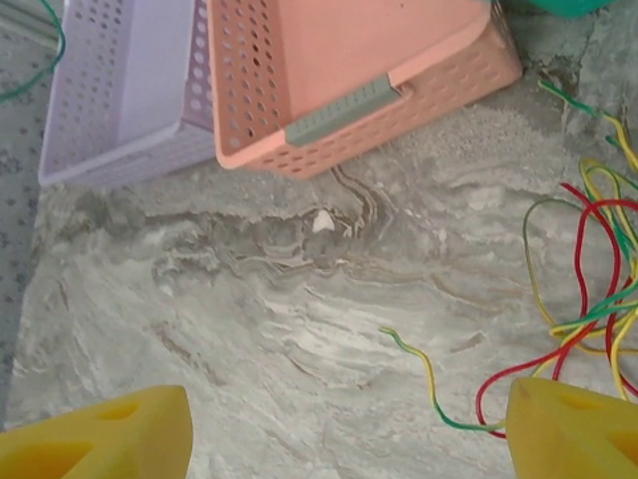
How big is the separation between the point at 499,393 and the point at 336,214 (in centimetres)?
17.5

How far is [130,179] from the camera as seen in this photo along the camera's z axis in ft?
1.895

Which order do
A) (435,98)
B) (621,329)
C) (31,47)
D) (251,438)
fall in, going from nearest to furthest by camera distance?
(621,329)
(435,98)
(251,438)
(31,47)

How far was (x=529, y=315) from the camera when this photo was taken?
11.74 inches

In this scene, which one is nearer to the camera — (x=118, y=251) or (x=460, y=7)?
(x=460, y=7)

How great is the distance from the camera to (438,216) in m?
0.346

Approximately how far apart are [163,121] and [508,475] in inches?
18.80

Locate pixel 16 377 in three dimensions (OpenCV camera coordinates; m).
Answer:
(-0.392, 0.178, 0.696)

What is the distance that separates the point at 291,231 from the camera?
43.0 centimetres

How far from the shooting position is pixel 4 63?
31.72 inches

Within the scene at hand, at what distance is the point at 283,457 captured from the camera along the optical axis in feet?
1.299

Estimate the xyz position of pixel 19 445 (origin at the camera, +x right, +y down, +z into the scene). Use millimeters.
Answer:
(-41, 28, 74)

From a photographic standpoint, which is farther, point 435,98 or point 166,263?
point 166,263

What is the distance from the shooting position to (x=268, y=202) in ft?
1.487

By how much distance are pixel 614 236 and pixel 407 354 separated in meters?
0.146

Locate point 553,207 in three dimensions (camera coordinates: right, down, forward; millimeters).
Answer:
(139, -19, 299)

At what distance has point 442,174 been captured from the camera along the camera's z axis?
0.349m

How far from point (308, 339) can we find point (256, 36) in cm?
26.1

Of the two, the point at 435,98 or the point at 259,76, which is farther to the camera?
the point at 259,76

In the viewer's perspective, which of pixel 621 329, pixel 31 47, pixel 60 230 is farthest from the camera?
pixel 31 47

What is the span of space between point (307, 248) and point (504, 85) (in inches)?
7.53

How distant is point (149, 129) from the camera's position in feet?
1.946

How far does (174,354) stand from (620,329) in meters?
0.379
